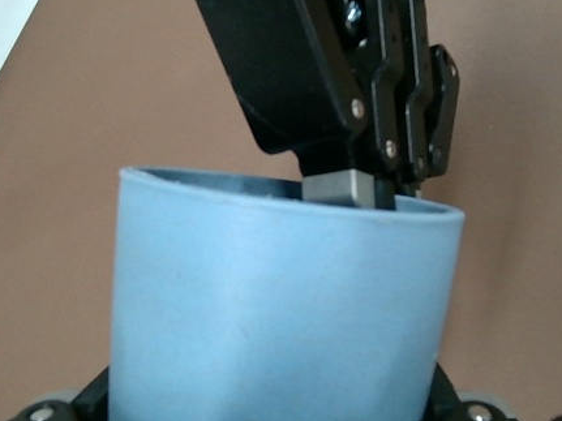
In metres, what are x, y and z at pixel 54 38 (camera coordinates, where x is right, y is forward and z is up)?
(-0.244, 0.546, 0.186)

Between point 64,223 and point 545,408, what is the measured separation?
0.43 m

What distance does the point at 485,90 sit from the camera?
1.313 feet

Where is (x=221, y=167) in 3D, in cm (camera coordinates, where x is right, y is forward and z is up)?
(-5.5, 47.2, 4.0)

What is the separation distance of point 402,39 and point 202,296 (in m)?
0.11

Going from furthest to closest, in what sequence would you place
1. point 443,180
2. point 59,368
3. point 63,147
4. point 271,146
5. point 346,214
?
point 63,147 → point 59,368 → point 443,180 → point 271,146 → point 346,214

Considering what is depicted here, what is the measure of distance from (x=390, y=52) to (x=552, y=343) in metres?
0.30

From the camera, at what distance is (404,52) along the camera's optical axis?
157 millimetres

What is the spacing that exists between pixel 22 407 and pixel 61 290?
0.338 ft

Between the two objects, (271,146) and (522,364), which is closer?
(271,146)

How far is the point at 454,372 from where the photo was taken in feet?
1.18

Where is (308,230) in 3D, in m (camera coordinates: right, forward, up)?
(0.005, 0.089, -0.003)

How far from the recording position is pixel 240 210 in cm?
8.9

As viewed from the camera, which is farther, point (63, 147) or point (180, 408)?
point (63, 147)

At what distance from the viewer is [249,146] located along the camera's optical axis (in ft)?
1.54

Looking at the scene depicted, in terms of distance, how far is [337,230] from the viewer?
3.52 inches

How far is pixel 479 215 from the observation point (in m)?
0.38

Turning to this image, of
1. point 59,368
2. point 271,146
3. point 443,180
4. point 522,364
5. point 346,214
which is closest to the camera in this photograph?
point 346,214

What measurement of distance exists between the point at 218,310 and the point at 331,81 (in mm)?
63

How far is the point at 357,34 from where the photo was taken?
5.61 inches

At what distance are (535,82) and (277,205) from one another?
38.1cm

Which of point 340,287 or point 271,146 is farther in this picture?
point 271,146

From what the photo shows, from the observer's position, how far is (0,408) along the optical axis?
0.47m
